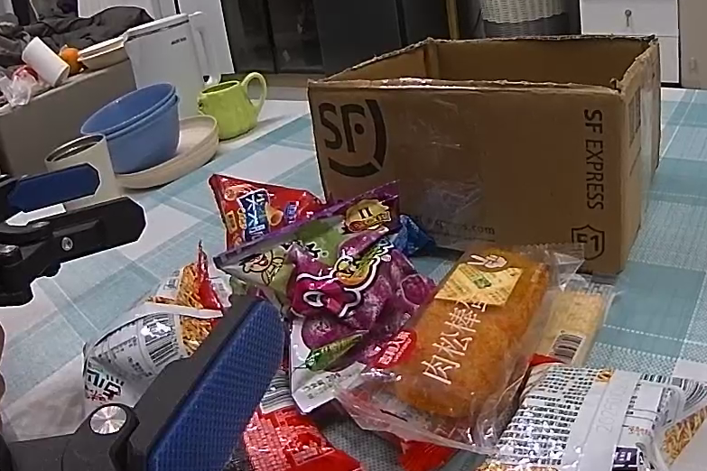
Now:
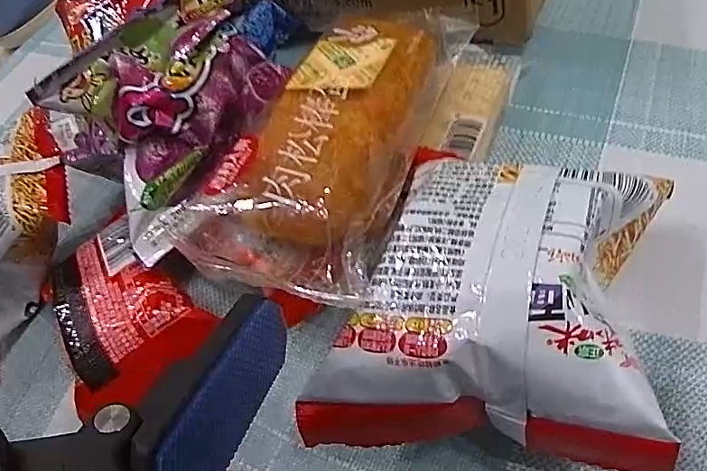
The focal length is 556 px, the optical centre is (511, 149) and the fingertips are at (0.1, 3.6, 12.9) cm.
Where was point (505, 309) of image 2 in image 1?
[596, 463]
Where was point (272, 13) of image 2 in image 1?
[407, 227]
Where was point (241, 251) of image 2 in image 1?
[392, 411]
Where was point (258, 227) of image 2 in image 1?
[407, 396]
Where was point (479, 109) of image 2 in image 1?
[579, 327]
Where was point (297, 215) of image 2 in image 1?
[449, 391]
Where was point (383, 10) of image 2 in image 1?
[507, 241]
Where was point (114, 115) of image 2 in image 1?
[288, 292]
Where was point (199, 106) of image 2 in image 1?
[364, 300]
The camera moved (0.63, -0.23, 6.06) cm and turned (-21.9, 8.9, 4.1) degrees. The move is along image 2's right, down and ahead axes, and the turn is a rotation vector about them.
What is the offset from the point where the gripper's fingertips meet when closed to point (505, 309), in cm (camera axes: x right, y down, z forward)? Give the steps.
Match in image 1: (596, 463)
Lens distortion: too large to triangulate
Estimated depth ≈ 11.6 cm
Right of the camera = (x − centre x) × depth / focal length = (505 − 511) × 11.6 / 556 = -0.1 cm
Down from the camera = (y − centre y) × depth / focal length = (309 − 149) × 11.6 / 556 = 3.3 cm
From the fingertips = (right, down, depth) − fingertips = (-0.1, 3.3, 11.6) − (0.1, 3.6, 12.9) = (-0.2, -0.3, -1.3) cm
Is that point where the fingertips would close? yes
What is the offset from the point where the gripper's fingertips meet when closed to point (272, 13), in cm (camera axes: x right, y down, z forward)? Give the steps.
Match in image 1: (407, 227)
Lens distortion: too large to triangulate
Estimated depth ≈ 27.9 cm
Right of the camera ≈ -13.2 cm
Down from the camera ≈ -7.5 cm
From the fingertips = (right, down, depth) − fingertips = (-13.2, -7.5, 27.9) − (0.1, 3.6, 12.9) = (-13.3, -11.1, 15.0) cm
Is that point where the fingertips would close? no
